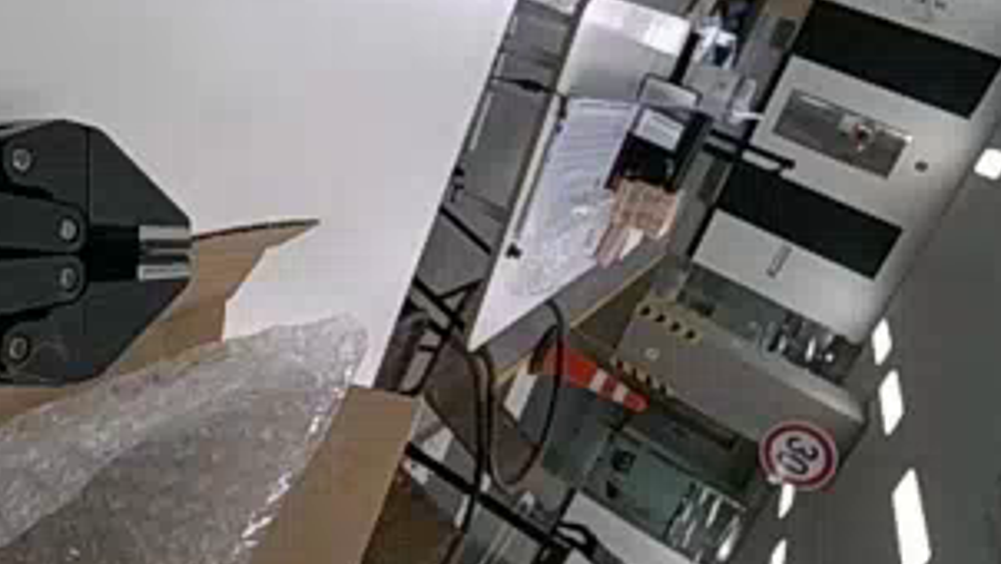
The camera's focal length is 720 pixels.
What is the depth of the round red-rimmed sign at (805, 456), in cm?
426.3
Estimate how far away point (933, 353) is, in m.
6.329
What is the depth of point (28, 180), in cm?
13.2
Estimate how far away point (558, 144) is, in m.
1.068
